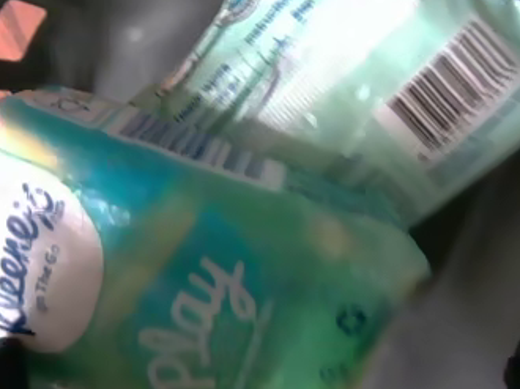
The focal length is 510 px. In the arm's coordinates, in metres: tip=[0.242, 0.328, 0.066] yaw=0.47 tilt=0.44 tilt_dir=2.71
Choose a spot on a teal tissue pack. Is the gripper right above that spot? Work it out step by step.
Teal tissue pack: at (180, 298)
Spot straight below the gripper: (257, 369)
Offset right in the picture ≈ -0.009 m
Offset up in the picture ≈ 0.016 m
Picture right, in the arm's axes = (cos(yaw), sin(yaw)) = (cos(0.47), sin(0.47)) = (0.892, 0.453)
Picture up, in the arm's axes = (-sin(yaw), cos(yaw)) = (-0.453, 0.892)
Move = offset right * picture right + offset up * picture up = -0.009 * (0.892, 0.453) + 0.016 * (-0.453, 0.892) = (-0.015, 0.010) m
Target = tip + move = (0.242, 0.328) + (-0.015, 0.010) = (0.227, 0.338) m
Distance to move = sqrt((-0.015)^2 + 0.010^2) = 0.018 m
Lined up (within 0.02 m)? 0.018 < 0.02, so yes
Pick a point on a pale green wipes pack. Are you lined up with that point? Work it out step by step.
Pale green wipes pack: at (385, 30)
Spot straight below the gripper: (257, 369)
Offset right in the picture ≈ 0.021 m
Offset up in the picture ≈ 0.062 m
Picture right, in the arm's axes = (cos(yaw), sin(yaw)) = (cos(0.47), sin(0.47)) = (0.892, 0.453)
Picture up, in the arm's axes = (-sin(yaw), cos(yaw)) = (-0.453, 0.892)
Move = offset right * picture right + offset up * picture up = 0.021 * (0.892, 0.453) + 0.062 * (-0.453, 0.892) = (-0.009, 0.065) m
Target = tip + move = (0.242, 0.328) + (-0.009, 0.065) = (0.233, 0.393) m
Distance to move = sqrt((-0.009)^2 + 0.065^2) = 0.066 m
Lined up (within 0.02 m)? 0.066 >= 0.02, so no
